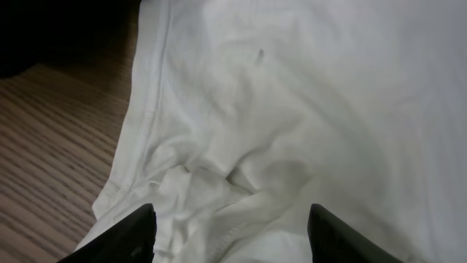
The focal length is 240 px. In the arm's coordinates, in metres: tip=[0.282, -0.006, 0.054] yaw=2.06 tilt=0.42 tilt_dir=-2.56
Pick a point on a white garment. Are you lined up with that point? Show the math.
White garment: at (297, 110)
Where the gripper would land: (236, 177)
Gap right in the image ≈ 0.041 m
Gap up in the image ≈ 0.046 m
Image right, in the arm's axes = (cos(yaw), sin(yaw)) = (cos(2.06), sin(2.06)) = (-0.470, 0.883)
Image up, in the arm's axes = (-sin(yaw), cos(yaw)) = (-0.883, -0.470)
Move = gap right × image right + gap up × image up = 0.041 × (-0.470, 0.883) + 0.046 × (-0.883, -0.470) = (-0.060, 0.015) m
New position = tip + move = (0.282, -0.006) + (-0.060, 0.015) = (0.222, 0.009) m
Distance to move = √((-0.060)² + 0.015²) = 0.062 m
Lined up (within 0.02 m)? 0.062 ≥ 0.02, so no
